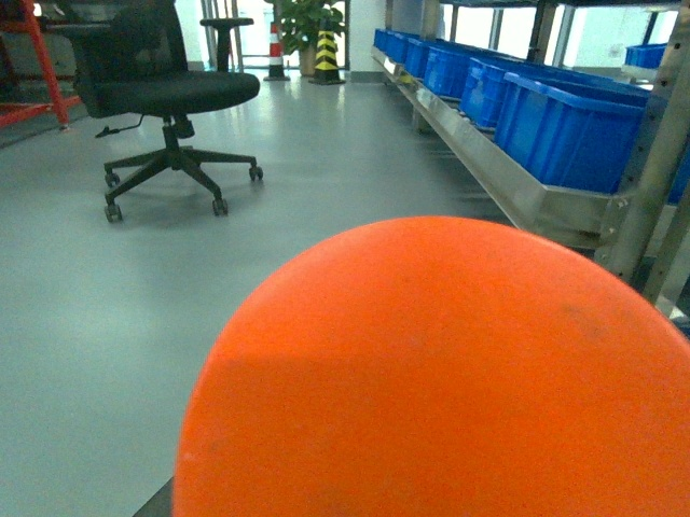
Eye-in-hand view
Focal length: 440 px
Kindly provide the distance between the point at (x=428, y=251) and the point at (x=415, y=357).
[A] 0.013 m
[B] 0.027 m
B
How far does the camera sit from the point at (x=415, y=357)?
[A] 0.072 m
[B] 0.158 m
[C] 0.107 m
A
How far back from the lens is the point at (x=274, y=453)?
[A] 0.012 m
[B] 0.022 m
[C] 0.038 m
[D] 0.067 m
D
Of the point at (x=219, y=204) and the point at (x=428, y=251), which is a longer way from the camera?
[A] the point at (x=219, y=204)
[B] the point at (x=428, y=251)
A
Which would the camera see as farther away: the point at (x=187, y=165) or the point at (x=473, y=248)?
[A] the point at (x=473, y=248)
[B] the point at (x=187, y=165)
B
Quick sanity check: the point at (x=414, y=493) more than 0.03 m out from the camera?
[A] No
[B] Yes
B
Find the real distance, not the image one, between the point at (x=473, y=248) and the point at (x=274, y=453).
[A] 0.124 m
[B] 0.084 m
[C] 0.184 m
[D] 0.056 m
D
